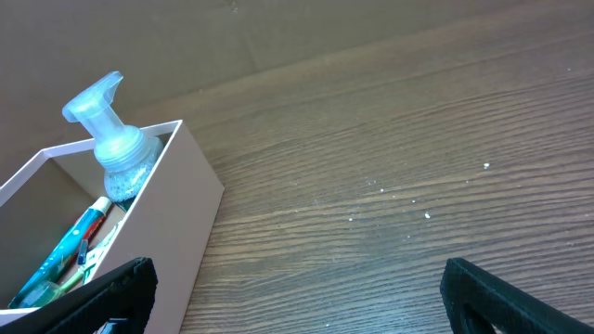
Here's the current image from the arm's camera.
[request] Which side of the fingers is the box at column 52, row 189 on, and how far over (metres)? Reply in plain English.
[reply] In the left-right direction, the box at column 52, row 189 is displaced from the claw by 0.281 metres left.
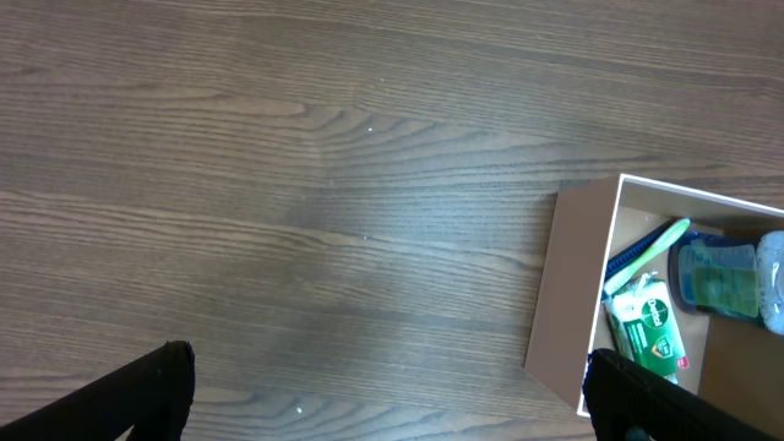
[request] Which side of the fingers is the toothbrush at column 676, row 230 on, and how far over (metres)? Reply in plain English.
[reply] In the left-right direction, the toothbrush at column 676, row 230 is displaced from the claw by 0.281 metres right.
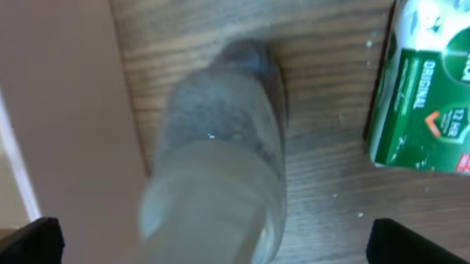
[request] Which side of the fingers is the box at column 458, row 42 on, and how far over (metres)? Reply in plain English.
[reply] In the left-right direction, the box at column 458, row 42 is displaced from the claw by 0.115 metres right.
